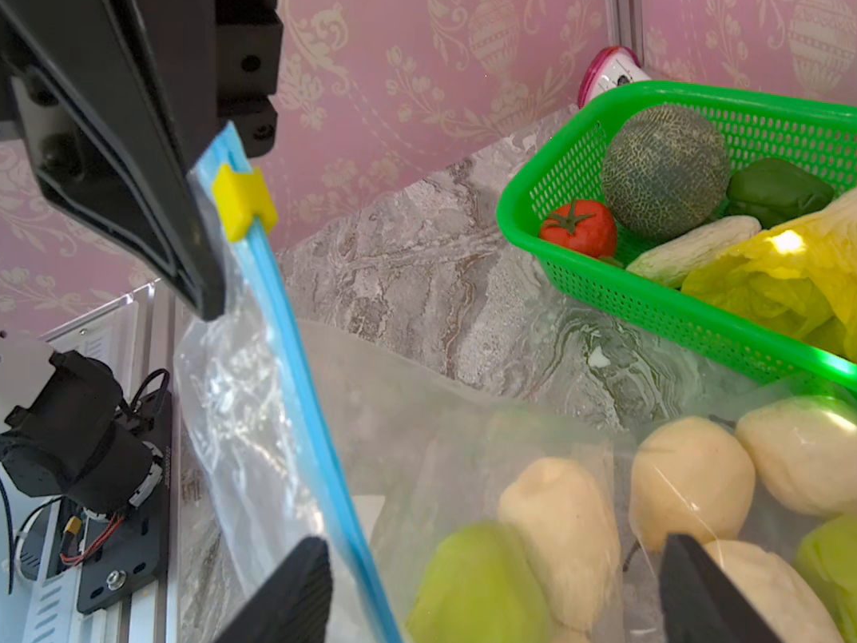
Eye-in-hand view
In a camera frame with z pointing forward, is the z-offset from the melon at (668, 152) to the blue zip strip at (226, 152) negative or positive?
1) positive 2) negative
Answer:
2) negative
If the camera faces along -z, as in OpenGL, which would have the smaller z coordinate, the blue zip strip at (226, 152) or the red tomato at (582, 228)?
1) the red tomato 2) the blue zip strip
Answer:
1) the red tomato
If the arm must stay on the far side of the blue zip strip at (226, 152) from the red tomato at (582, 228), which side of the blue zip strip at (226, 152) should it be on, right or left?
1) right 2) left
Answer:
2) left
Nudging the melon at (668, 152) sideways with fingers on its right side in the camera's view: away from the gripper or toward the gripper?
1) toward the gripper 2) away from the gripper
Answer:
1) toward the gripper
